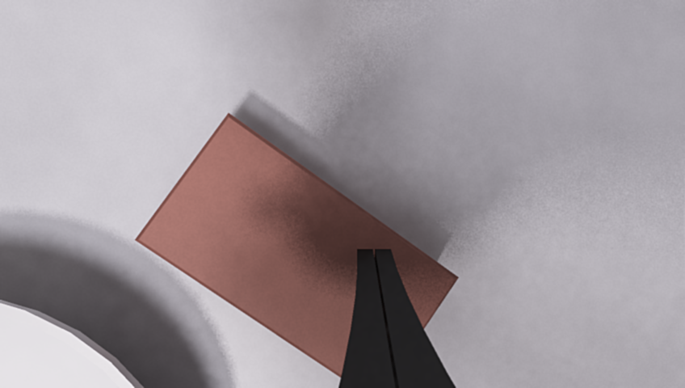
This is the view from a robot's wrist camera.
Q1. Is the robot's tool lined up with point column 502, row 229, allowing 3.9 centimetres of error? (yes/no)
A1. no

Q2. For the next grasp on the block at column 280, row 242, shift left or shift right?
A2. left

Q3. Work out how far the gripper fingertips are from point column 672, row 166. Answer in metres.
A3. 0.148 metres

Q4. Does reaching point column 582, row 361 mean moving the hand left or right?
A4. right

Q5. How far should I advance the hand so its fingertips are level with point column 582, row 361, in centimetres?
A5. 2.6 centimetres

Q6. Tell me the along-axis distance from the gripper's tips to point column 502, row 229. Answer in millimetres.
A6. 40 millimetres

